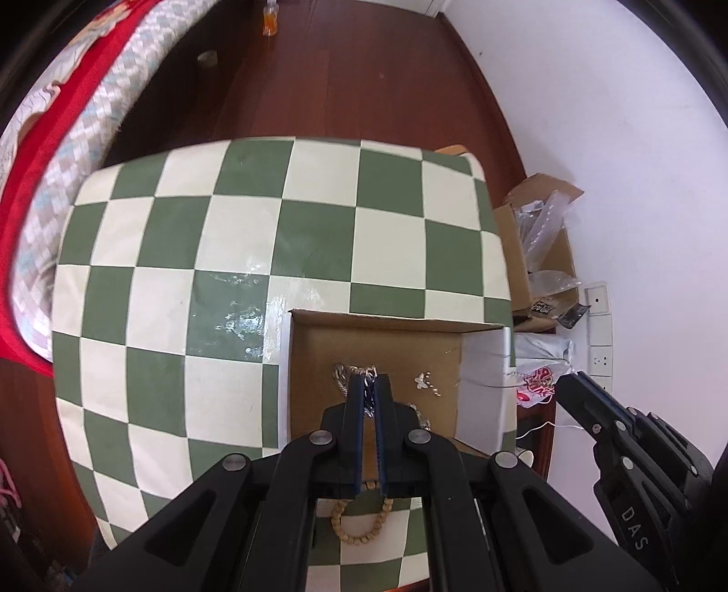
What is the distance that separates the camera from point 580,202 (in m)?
0.628

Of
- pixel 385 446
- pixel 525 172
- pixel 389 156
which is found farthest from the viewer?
pixel 525 172

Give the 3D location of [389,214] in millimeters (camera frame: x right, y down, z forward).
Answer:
(24, -98, 279)

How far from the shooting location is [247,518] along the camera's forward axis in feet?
0.184

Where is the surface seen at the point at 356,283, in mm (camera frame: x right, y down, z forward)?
(-8, -23, 261)

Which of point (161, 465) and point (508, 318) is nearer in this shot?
point (161, 465)

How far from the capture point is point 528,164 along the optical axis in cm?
82.5

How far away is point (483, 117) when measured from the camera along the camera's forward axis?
0.963 metres

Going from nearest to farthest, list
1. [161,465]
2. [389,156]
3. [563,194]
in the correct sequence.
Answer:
1. [161,465]
2. [389,156]
3. [563,194]

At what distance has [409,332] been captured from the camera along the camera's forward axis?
10.45 inches

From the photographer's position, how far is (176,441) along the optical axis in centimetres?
20.0

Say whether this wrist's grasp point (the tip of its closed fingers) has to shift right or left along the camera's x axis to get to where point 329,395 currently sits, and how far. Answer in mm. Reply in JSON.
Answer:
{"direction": "left", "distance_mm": 32}

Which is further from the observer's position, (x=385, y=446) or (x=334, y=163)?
(x=334, y=163)

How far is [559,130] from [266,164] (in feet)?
3.189

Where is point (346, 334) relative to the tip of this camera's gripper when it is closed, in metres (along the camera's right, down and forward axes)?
(-0.018, -0.012, 0.121)

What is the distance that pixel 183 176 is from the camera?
230mm

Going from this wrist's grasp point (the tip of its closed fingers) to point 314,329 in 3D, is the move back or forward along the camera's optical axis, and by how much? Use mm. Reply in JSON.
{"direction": "forward", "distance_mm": 113}

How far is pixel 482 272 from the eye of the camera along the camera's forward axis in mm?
298

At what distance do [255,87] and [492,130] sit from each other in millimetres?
999

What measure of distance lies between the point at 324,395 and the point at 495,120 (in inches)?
51.13

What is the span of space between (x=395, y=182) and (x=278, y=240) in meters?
0.143

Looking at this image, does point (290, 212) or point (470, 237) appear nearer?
point (290, 212)

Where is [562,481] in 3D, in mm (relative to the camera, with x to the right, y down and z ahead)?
(676, 593, 643)

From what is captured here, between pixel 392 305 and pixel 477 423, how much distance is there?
0.464ft

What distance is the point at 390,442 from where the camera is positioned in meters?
0.078

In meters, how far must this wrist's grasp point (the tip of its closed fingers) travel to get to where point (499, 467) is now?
0.079

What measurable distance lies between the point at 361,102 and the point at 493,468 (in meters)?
1.096
